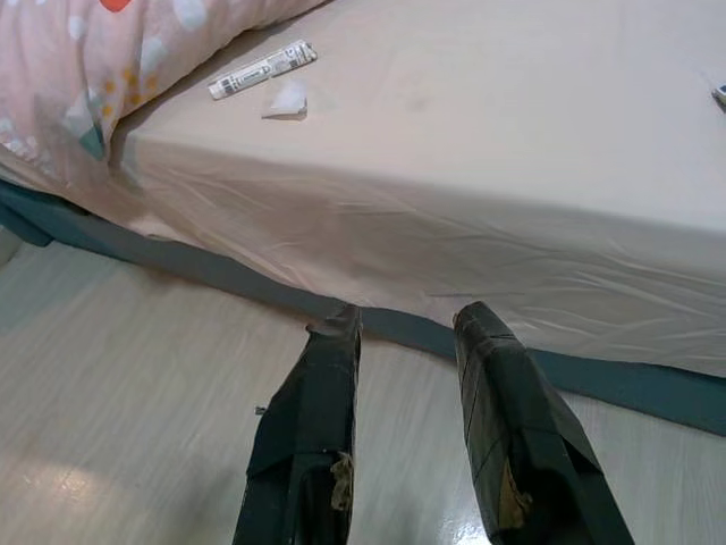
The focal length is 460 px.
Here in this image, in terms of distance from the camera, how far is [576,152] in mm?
445

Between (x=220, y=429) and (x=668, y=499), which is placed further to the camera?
(x=220, y=429)

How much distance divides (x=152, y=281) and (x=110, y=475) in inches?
15.80

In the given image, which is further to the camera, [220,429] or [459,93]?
[220,429]

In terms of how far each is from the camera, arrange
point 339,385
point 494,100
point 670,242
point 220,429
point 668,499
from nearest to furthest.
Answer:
point 339,385 < point 670,242 < point 494,100 < point 668,499 < point 220,429

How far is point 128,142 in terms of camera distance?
605 mm

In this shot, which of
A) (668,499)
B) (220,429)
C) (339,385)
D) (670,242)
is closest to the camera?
(339,385)

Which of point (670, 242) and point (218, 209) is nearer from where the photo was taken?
point (670, 242)

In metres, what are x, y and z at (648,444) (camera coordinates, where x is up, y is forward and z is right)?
(-0.260, 0.669, 0.416)

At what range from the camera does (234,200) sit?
0.597 meters

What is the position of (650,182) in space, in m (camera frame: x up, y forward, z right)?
(0.075, 0.410, 0.257)

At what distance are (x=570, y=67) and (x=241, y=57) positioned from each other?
427 mm

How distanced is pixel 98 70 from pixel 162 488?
0.666 metres

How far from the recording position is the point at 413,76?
554mm

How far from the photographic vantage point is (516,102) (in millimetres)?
499

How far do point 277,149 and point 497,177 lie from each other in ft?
0.813

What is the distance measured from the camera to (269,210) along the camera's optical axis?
0.582m

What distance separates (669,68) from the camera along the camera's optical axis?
19.08 inches

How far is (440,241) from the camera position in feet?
1.629

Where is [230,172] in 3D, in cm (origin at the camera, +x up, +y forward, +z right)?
(11.5, 56.3, -16.2)

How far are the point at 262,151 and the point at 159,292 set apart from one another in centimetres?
60.9

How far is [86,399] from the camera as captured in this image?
90.5cm

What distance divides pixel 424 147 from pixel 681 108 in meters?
0.251
